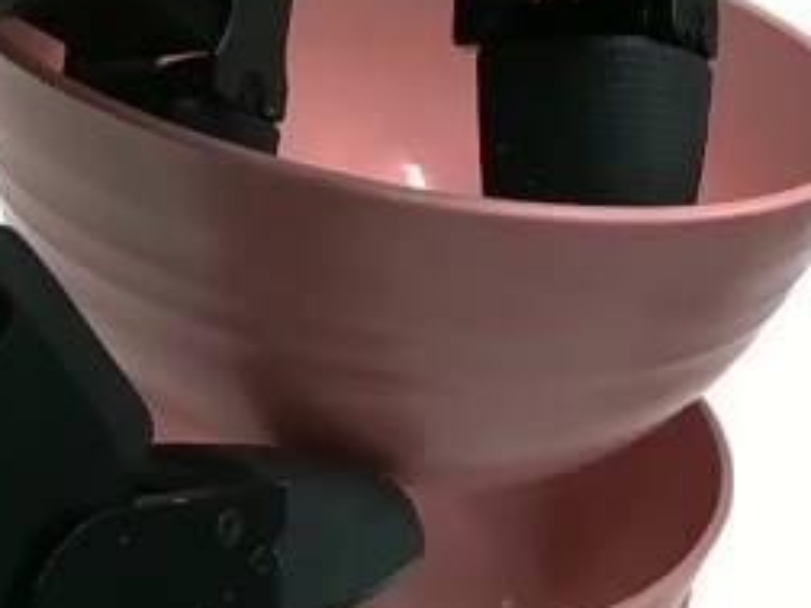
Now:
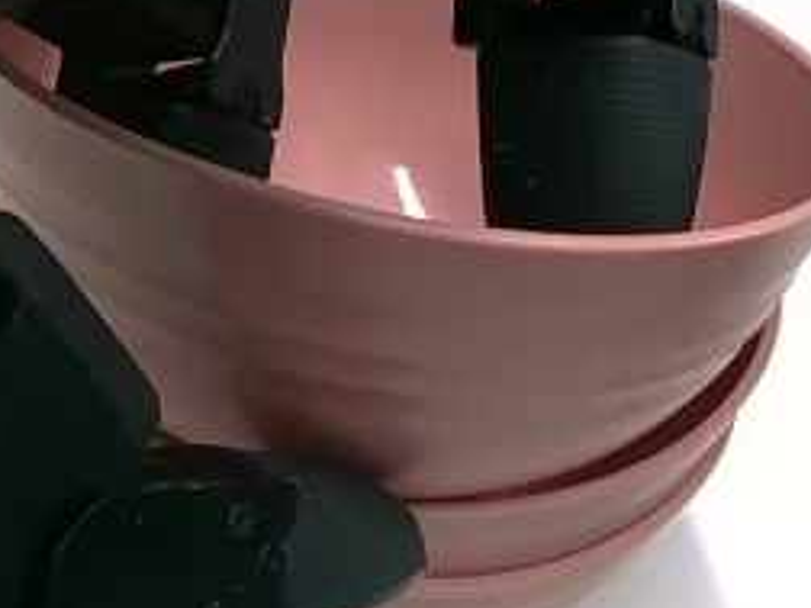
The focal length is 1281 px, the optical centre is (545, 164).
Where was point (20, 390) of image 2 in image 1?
on the gripper
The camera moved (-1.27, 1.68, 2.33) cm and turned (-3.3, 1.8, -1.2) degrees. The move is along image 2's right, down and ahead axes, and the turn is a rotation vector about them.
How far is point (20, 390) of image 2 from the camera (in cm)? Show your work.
Same point in image 1: it moves with the camera, so can't triangulate
Depth ≈ 8.9 cm
